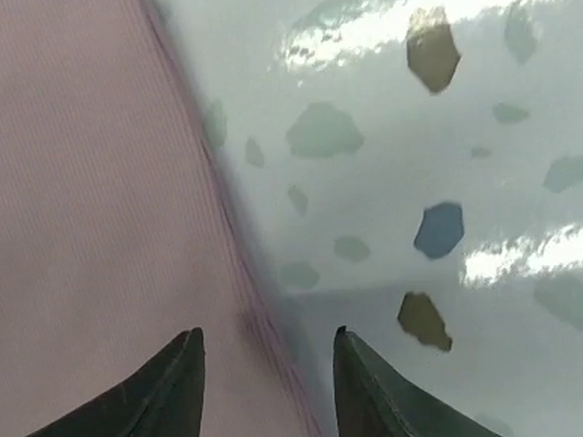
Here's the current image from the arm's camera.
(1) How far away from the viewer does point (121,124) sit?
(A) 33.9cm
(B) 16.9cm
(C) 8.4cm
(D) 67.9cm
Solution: (B) 16.9cm
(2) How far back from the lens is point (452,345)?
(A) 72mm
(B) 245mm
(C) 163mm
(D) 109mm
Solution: (C) 163mm
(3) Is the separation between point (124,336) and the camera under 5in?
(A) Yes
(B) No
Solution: (B) No
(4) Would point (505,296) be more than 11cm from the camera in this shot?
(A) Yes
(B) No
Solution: (A) Yes
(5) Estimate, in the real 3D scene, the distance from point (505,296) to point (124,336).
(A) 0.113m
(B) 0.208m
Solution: (A) 0.113m
